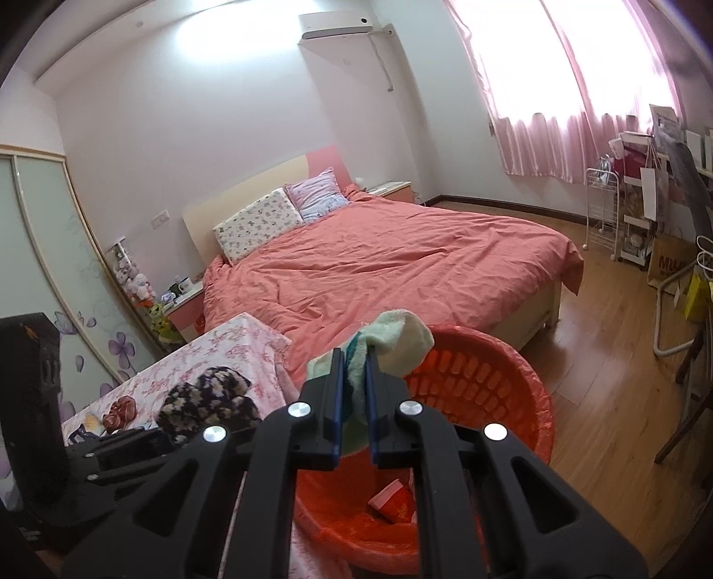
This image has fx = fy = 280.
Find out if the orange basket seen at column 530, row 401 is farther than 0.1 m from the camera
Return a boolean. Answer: True
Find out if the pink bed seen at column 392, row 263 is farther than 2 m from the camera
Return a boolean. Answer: False
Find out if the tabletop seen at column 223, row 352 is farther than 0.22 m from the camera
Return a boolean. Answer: True
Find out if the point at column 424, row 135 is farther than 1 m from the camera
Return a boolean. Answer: True
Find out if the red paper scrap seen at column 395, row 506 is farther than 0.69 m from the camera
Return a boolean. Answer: False
